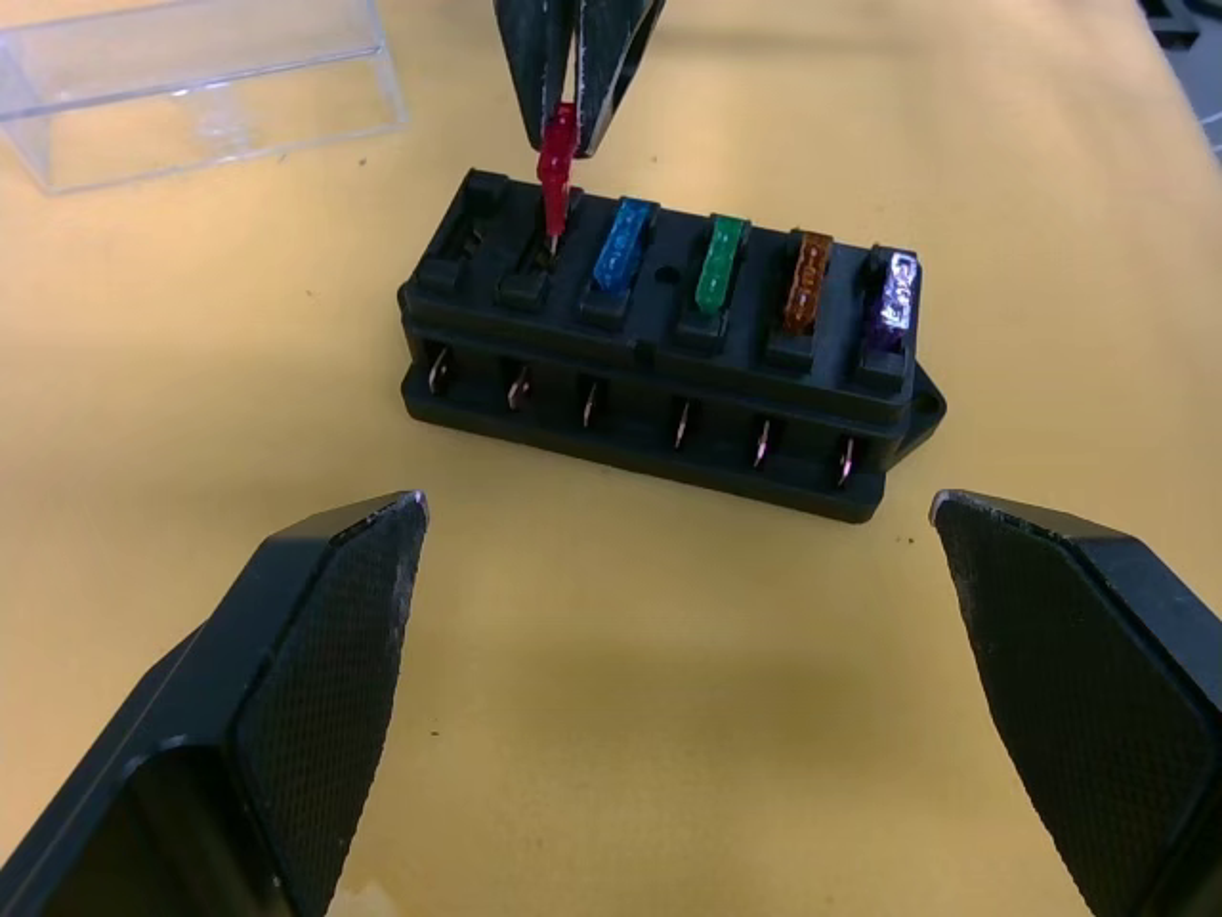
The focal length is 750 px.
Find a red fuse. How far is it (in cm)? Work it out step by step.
Position in the image: (558, 169)
Edge pixels: (546, 237), (562, 102)
Apparent span = sqrt((562 - 546)**2 + (237 - 102)**2) = 136 px
Real span ~ 2.5 cm
Depth = focal length * real span / apparent span = 750 * 2.5 / 136 = 13.8 cm
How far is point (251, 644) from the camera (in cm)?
6.2
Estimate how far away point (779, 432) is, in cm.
14.3
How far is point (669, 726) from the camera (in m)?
0.128
